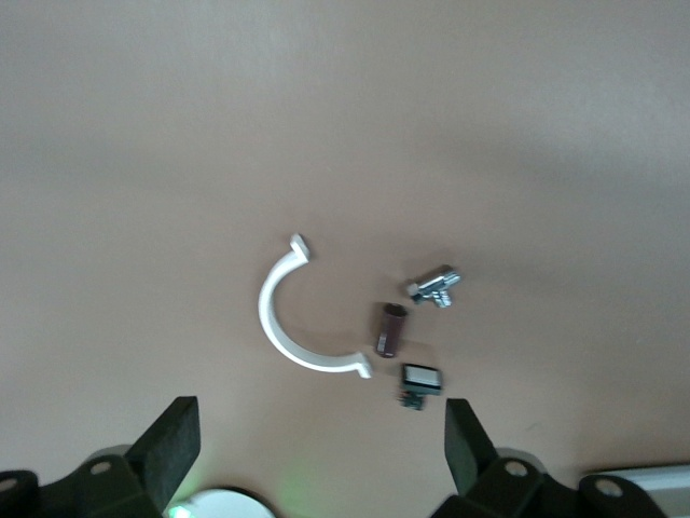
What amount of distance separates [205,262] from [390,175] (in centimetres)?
24.4

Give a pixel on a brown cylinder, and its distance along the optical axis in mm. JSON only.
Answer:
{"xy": [389, 329], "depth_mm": 492}

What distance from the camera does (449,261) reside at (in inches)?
18.96

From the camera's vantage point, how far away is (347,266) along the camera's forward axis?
492 mm

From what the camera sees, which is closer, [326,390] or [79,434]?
[326,390]

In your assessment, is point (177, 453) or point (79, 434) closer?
point (177, 453)

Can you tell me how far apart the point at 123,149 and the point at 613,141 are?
517 mm

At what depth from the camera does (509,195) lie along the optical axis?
1.467ft

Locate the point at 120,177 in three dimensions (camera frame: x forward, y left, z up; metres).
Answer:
(0.468, 0.258, 0.097)

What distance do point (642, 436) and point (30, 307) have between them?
838 mm

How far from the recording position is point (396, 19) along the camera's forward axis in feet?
1.280

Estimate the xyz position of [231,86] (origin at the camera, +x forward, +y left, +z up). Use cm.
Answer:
(42.3, 11.9, 18.0)

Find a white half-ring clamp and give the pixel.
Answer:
(274, 331)

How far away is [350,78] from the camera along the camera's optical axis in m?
0.412

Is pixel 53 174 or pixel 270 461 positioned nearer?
pixel 53 174

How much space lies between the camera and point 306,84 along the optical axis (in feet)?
1.369

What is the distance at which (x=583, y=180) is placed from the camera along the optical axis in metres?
0.436

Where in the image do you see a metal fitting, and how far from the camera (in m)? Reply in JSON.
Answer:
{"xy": [435, 287], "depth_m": 0.475}

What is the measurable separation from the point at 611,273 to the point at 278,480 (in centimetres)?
55.0

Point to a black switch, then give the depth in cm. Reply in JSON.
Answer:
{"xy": [421, 381], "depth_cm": 51.8}

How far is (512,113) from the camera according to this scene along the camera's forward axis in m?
0.415
